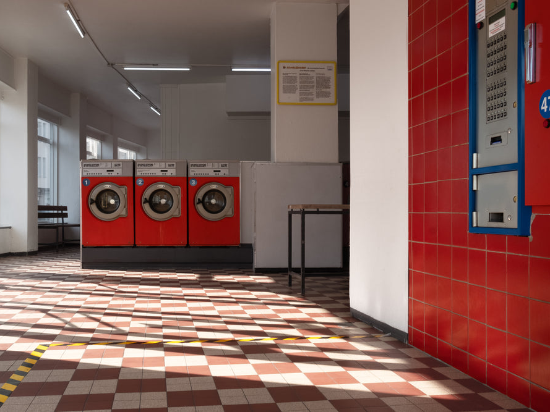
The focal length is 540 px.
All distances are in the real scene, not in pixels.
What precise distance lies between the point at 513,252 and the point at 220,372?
1369 millimetres

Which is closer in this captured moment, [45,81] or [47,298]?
[47,298]

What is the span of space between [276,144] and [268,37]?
2.30 metres

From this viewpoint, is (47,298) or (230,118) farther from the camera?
(230,118)

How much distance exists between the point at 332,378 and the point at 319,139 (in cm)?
472

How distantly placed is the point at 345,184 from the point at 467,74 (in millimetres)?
5542

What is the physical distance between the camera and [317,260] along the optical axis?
6618mm

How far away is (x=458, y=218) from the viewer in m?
2.53

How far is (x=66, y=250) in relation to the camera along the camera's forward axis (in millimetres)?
10509

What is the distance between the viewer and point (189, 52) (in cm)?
895

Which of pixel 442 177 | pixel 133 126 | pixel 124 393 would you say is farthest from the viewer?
pixel 133 126

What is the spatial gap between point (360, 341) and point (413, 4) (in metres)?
1.93

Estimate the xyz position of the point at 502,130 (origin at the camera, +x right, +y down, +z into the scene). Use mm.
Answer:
(913, -306, 2186)

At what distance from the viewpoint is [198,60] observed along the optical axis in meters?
9.49

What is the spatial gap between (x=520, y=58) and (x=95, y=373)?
7.30 ft

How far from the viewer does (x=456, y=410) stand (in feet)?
6.60

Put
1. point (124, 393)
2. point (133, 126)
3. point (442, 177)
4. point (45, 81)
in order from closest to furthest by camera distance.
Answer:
1. point (124, 393)
2. point (442, 177)
3. point (45, 81)
4. point (133, 126)

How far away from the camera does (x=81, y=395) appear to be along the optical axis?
2.15 m

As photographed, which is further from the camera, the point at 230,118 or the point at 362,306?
the point at 230,118

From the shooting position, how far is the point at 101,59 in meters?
9.28

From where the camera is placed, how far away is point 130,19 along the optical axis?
725cm

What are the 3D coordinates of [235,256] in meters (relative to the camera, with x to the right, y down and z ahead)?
(-0.54, 0.69, 7.36)

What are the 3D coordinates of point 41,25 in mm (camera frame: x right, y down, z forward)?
(-3254, -2529, 7448)
